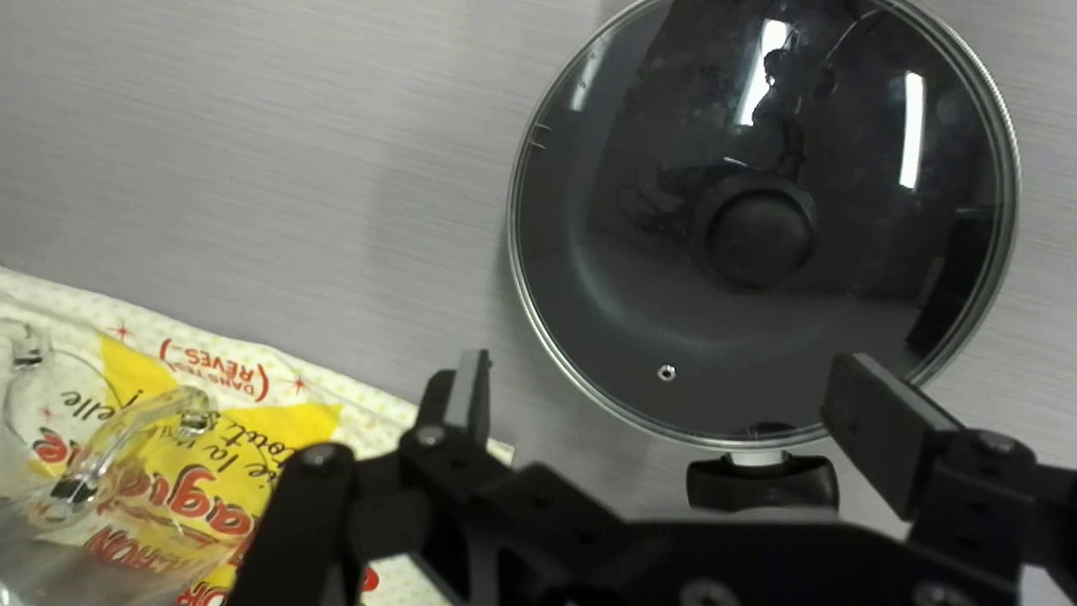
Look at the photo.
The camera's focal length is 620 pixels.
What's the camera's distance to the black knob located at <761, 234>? 267 millimetres
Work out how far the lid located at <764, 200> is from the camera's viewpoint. 268 millimetres
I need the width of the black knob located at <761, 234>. 45 millimetres
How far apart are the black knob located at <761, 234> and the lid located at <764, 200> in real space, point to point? 15 millimetres
